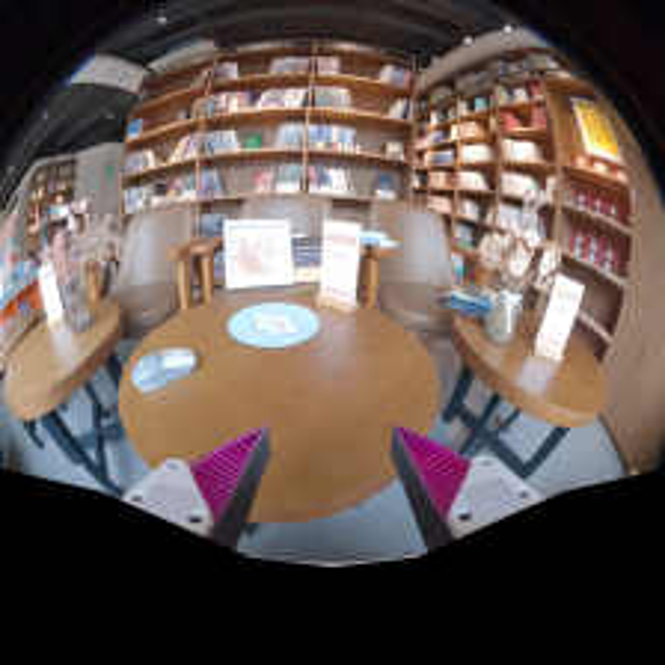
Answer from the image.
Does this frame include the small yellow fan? No.
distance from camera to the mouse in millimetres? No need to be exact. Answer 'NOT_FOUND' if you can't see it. 350
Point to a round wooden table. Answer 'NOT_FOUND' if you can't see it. x=298, y=402
